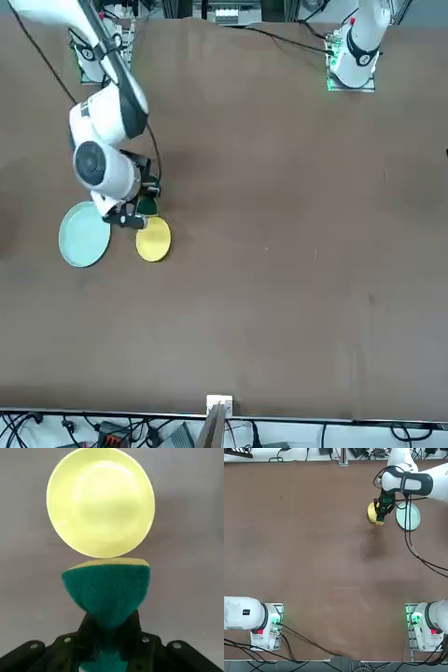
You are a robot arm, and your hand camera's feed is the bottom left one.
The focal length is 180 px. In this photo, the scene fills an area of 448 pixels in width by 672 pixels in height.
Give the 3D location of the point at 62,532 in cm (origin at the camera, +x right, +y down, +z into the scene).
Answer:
(-5.8, -3.3, 21.7)

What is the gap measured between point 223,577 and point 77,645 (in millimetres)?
245

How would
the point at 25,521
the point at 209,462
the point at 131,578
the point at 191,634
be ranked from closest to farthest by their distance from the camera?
the point at 131,578 → the point at 209,462 → the point at 25,521 → the point at 191,634

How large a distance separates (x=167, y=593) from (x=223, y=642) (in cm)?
15.3

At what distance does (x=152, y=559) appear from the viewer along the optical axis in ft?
0.857

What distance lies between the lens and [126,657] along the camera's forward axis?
0.109 m

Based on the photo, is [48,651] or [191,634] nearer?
[48,651]

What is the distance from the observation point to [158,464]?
212mm

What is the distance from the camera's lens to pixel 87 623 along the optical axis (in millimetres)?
123

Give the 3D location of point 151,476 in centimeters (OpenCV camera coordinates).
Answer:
(4.8, -10.3, 21.9)

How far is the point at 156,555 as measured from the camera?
0.258 m

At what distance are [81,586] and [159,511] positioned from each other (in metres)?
0.160

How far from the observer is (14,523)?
0.864 ft

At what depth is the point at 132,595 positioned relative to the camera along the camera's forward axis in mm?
122

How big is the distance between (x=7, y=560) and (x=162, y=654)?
0.275m

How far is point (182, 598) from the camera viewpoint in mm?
281

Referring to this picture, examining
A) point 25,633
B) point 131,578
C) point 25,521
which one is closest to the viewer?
point 131,578

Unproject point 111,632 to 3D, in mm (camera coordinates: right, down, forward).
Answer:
(0, 49, 122)

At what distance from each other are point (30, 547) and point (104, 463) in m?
0.160

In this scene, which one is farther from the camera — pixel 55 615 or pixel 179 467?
pixel 55 615

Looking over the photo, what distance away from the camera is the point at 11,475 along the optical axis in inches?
9.35

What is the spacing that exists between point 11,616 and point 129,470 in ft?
1.037

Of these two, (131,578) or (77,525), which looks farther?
(77,525)
